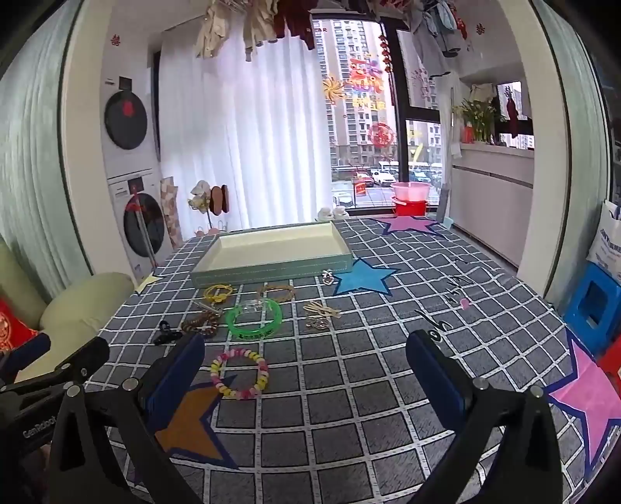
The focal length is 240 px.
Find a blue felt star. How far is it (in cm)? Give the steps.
Position in the image: (360, 277)
Endpoints: (332, 276), (388, 277)
Apparent span = √((388 − 332)² + (277 − 276)²) = 56 px
Actual span ≈ 9.5 cm
Distance from the camera = focal length × actual span ÷ apparent span = 240 × 9.5 ÷ 56 = 40.7 cm
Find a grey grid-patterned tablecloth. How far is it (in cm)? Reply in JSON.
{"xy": [349, 387], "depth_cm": 20.4}
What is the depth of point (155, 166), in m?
1.639
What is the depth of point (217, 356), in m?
0.253
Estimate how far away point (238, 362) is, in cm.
24.5
